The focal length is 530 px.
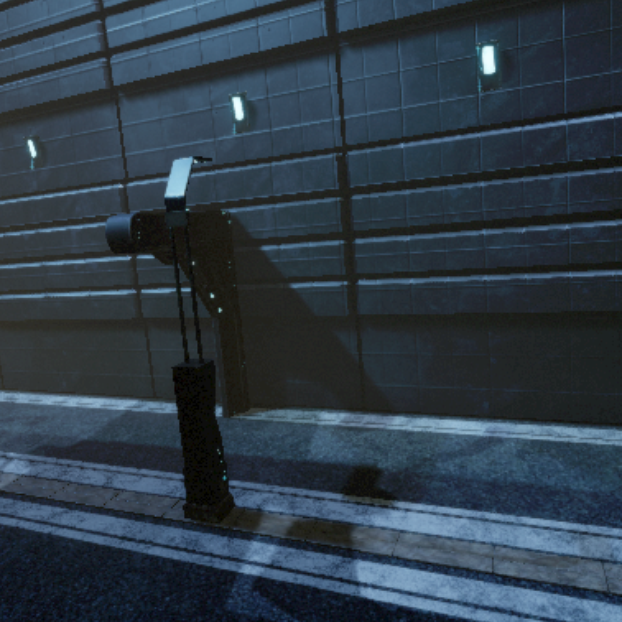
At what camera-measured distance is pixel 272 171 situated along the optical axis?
11.9 meters

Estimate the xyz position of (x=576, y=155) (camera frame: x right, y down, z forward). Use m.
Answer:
(4.88, -2.88, 9.75)

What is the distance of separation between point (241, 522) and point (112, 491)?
2.82m

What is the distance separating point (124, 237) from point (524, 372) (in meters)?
8.32

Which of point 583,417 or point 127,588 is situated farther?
point 583,417

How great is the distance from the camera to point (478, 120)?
1041 cm

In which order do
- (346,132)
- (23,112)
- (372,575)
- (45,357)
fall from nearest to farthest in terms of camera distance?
1. (372,575)
2. (346,132)
3. (23,112)
4. (45,357)

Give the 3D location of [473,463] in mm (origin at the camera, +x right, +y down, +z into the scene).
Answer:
(2874, 2689, 9595)

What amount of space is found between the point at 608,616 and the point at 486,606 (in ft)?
4.09

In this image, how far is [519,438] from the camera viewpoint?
10439 millimetres

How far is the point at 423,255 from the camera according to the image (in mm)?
11076

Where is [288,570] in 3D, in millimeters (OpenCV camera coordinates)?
(-301, 3396, 7062)

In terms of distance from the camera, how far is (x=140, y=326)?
1435 cm

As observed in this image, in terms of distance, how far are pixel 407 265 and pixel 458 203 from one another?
1.63 m

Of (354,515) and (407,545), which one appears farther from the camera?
(354,515)

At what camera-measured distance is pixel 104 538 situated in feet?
26.5

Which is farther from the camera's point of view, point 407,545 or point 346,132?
point 346,132

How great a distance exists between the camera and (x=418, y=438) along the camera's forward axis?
10792 mm

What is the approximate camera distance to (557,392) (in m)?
10.9

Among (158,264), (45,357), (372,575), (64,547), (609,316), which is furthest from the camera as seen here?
(45,357)

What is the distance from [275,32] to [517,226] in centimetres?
661

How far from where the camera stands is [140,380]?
1470 centimetres

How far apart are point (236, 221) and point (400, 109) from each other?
449 cm
